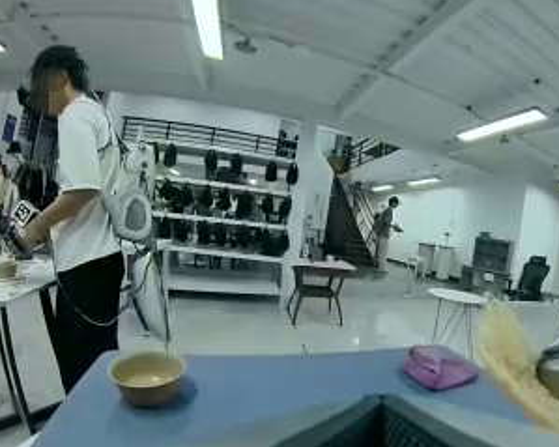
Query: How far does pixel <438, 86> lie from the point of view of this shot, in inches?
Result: Around 99.5 inches.
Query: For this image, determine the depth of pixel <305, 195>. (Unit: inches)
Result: 138.9 inches.
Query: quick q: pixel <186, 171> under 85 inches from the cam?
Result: no
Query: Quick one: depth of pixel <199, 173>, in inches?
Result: About 134.9 inches from the camera.
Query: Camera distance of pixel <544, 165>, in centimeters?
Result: I'd estimate 314.3 centimeters.
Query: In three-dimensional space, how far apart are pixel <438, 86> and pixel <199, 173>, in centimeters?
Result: That's roughly 282.9 centimeters.
